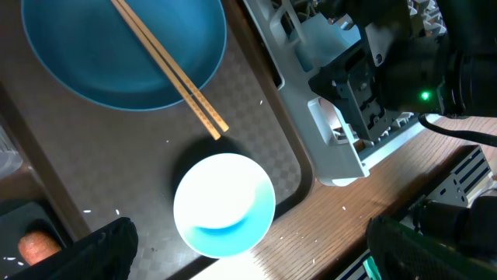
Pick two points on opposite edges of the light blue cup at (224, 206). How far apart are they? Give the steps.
Real size ≈ 12.0 cm
Endpoints: (205, 158), (242, 251)
Size in pixels = √((242 − 205)² + (251 − 158)²) = 100 px
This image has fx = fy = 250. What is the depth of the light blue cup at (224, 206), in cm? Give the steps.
Distance from the camera = focal length × real size ÷ size in pixels = 250 × 12.0 ÷ 100 = 30.0 cm
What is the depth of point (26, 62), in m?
0.278
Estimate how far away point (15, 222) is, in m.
0.266
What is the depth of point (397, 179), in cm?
44.5
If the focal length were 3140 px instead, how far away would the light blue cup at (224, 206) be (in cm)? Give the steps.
Distance from the camera = focal length × real size ÷ size in pixels = 3140 × 12.0 ÷ 100 = 376.8 cm
